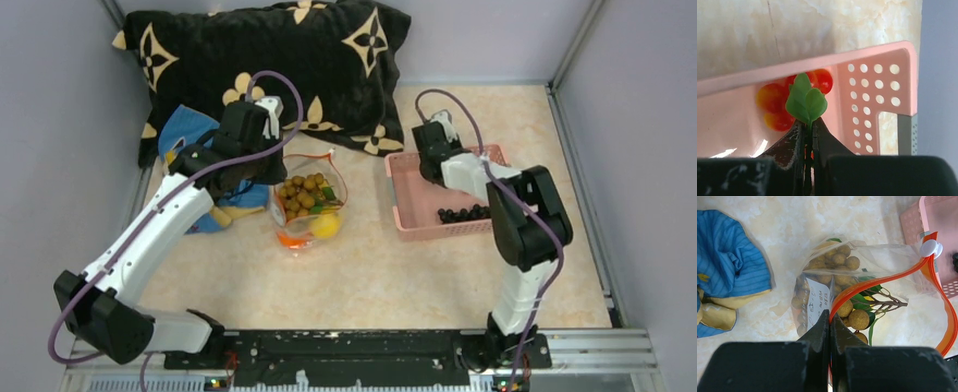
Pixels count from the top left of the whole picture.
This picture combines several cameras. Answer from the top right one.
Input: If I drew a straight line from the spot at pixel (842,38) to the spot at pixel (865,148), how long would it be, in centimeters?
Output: 12.7 centimeters
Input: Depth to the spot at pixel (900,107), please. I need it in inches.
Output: 7.3 inches
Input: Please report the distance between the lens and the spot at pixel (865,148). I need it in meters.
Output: 0.234 meters
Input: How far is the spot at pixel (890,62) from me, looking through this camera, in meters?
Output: 0.174 meters
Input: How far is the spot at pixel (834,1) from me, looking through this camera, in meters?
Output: 0.210 meters
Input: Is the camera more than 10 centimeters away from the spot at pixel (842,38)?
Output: yes
